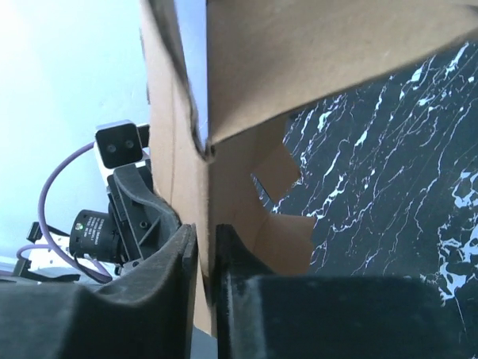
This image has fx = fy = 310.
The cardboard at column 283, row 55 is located 8.8 cm from the end effector's fingertips.
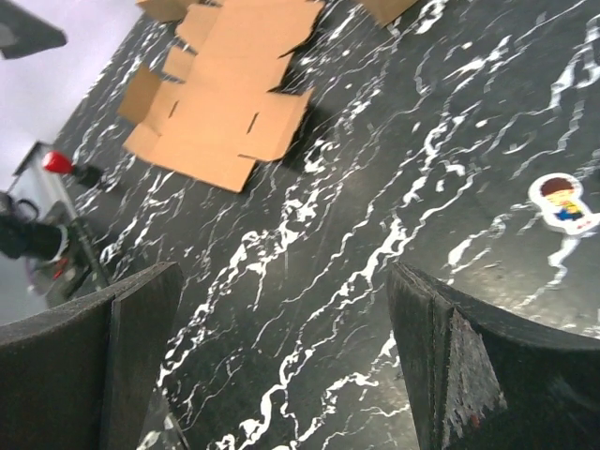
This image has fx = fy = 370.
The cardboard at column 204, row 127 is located 42.8 cm from the end effector's fingertips.
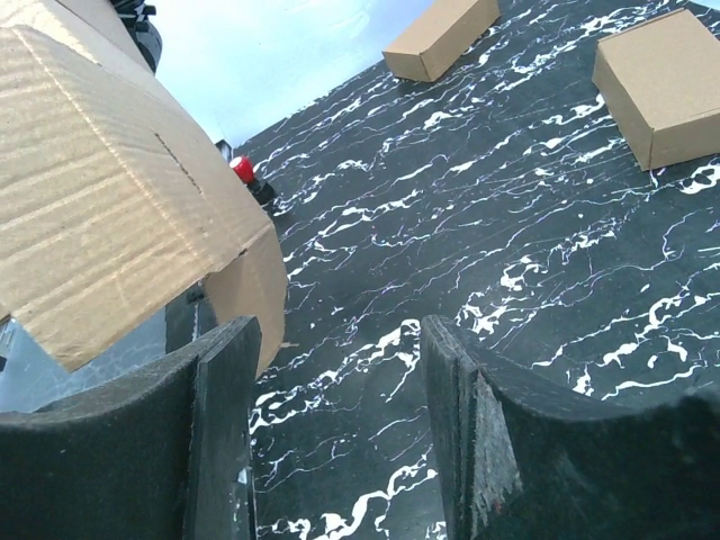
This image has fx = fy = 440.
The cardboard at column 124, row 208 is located 9.3 cm from the end effector's fingertips.
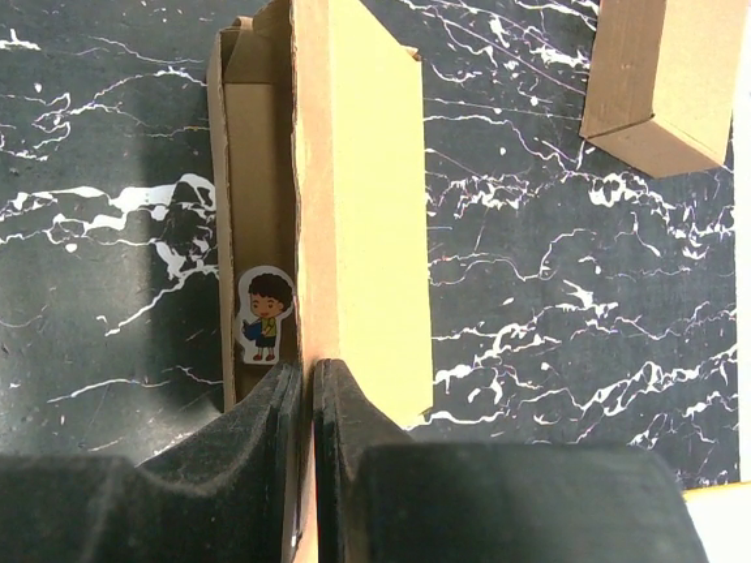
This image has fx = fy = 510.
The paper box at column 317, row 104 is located 7.6 cm from the end effector's fingertips.
